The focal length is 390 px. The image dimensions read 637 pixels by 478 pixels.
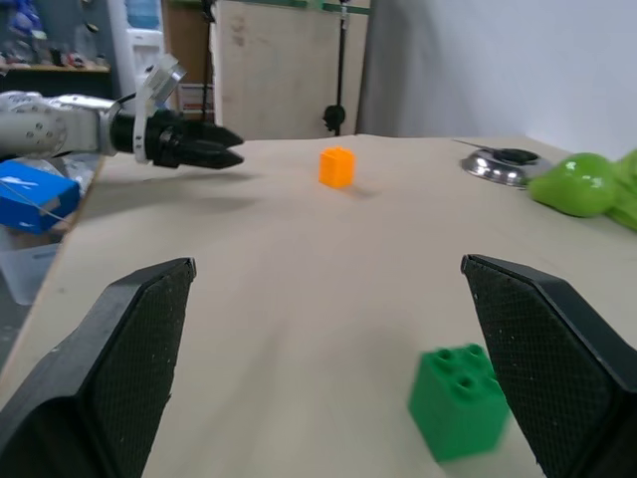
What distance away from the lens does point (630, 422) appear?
0.180 ft

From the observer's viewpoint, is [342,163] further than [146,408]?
Yes

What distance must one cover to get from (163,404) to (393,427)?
0.149m

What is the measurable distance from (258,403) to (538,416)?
0.159 meters

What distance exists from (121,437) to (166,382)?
0.062 feet

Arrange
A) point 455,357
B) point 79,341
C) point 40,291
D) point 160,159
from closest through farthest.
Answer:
point 79,341
point 455,357
point 40,291
point 160,159

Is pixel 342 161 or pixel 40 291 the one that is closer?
pixel 40 291

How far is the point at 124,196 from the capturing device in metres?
0.429

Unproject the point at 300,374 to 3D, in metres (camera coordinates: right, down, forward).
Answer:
(-0.007, 0.078, 0.223)

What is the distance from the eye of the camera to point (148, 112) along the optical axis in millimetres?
411

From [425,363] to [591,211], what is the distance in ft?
1.225

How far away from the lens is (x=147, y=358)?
0.073 metres

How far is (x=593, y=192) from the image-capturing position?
16.66 inches

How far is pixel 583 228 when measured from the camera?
41.6 centimetres

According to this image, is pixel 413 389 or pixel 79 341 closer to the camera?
pixel 79 341

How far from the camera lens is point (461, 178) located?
1.865 ft

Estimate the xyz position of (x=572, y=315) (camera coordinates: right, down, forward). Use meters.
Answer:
(0.045, 0.013, 0.066)

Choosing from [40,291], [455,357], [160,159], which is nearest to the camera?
[455,357]

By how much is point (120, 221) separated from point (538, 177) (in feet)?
1.580

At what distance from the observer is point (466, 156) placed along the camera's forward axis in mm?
672

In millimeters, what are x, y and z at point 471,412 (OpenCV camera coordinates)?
(67, 73, 163)

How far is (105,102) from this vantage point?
0.428m

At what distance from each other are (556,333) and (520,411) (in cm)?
2.2
